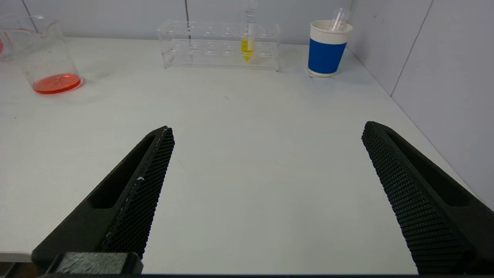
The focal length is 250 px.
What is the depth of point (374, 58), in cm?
51.6
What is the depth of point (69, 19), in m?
0.630
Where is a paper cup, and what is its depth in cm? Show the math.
Location: (328, 41)
Opposite edges: (328, 76), (331, 30)
Apparent size = √((331 - 328)² + (76 - 30)²) = 46 px
Physical size ≈ 8.8 cm
Depth = focal length × physical size / apparent size = 250 × 8.8 / 46 = 47.8 cm
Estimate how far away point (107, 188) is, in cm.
8.4
